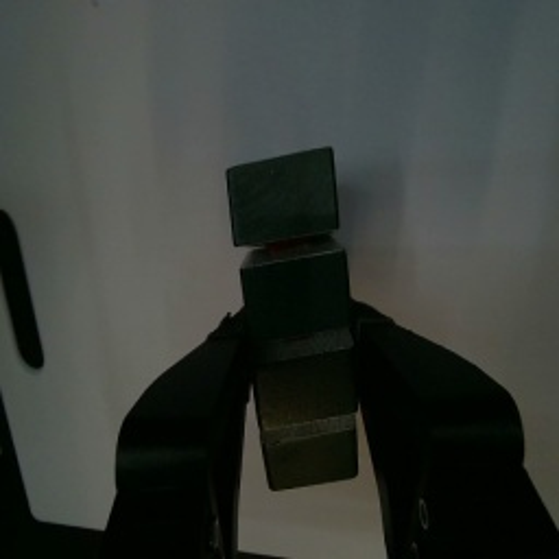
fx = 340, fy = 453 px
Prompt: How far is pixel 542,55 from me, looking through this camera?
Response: 13.9 centimeters

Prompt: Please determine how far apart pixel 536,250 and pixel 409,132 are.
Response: 6.9 centimeters

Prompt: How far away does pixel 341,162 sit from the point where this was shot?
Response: 16.4 centimeters

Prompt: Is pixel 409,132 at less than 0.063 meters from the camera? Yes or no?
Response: no

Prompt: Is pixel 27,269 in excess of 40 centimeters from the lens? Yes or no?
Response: no

